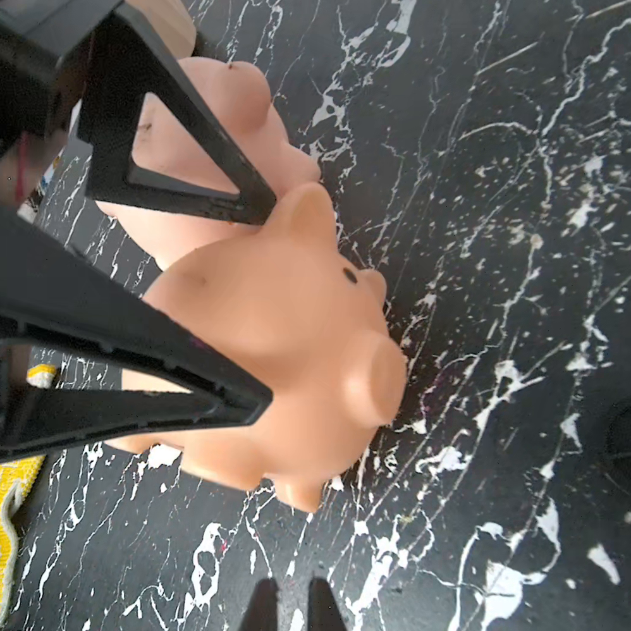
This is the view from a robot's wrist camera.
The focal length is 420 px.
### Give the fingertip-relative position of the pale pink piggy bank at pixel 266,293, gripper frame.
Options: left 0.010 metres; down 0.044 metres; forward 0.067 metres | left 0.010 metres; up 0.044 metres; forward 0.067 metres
left 0.010 metres; up 0.044 metres; forward 0.067 metres

